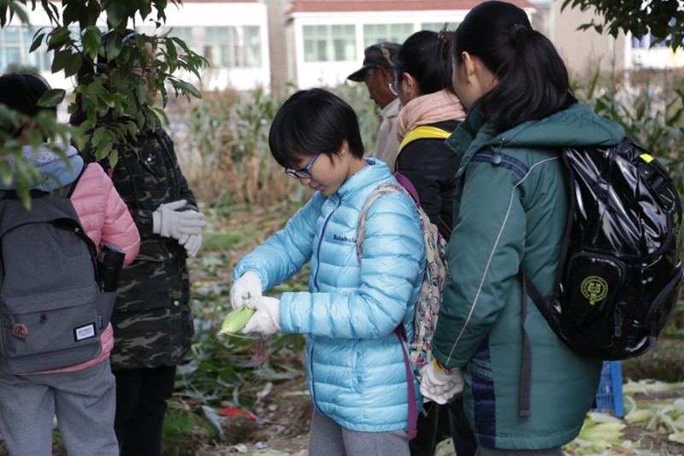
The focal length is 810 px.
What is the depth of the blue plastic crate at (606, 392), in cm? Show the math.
Edge pixels: (619, 361), (609, 412)
True size: about 24.9 cm
Size in the image = sqrt((619 - 609)^2 + (412 - 361)^2) = 52 px
Distance from the camera = focal length * true size / size in the image = 810 * 24.9 / 52 = 387.9 cm
